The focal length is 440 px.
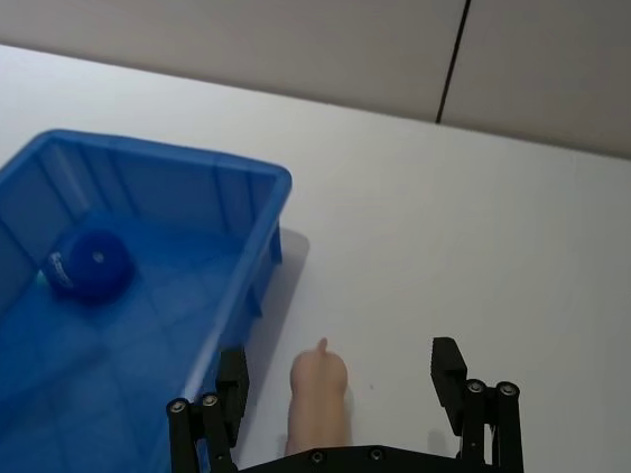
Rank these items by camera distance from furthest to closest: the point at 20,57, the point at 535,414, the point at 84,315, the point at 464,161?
1. the point at 20,57
2. the point at 464,161
3. the point at 84,315
4. the point at 535,414

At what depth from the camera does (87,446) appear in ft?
0.785

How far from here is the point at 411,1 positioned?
1.237ft

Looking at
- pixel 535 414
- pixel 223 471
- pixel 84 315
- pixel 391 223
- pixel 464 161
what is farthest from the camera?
pixel 464 161

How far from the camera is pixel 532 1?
1.145 feet

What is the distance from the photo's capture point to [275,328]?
11.54 inches

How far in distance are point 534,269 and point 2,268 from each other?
36.4 cm

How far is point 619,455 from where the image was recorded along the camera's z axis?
242mm

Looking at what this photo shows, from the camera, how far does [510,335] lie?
0.955 feet

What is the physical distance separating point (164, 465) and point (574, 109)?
0.429 meters

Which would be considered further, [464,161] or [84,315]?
[464,161]

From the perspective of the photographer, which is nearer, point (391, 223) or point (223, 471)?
point (223, 471)

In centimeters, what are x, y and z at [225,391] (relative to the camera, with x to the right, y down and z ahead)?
(-3.3, 5.7, 16.1)

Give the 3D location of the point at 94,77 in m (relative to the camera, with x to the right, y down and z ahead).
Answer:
(-0.241, -0.173, 0.487)

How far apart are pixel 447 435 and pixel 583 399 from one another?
90 mm

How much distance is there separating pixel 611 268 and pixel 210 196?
0.303 m

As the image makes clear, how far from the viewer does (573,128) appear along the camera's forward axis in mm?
413

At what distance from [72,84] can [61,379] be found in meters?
0.345

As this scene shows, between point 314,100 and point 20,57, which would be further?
point 20,57

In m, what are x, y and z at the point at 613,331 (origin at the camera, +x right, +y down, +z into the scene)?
(0.204, 0.065, 0.293)

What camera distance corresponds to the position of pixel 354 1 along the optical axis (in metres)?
0.392

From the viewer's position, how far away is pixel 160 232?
339 mm

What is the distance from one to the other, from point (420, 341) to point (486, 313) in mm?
54
